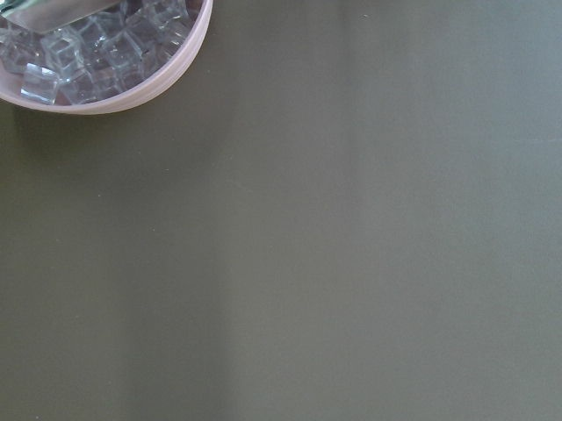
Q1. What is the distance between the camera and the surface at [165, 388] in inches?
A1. about 13.9 inches

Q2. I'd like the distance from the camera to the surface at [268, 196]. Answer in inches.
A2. about 14.1 inches

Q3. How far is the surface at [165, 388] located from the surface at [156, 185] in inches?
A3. about 7.0 inches

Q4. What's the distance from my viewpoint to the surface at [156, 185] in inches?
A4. about 14.2 inches

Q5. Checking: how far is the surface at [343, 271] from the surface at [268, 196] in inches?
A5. about 3.7 inches

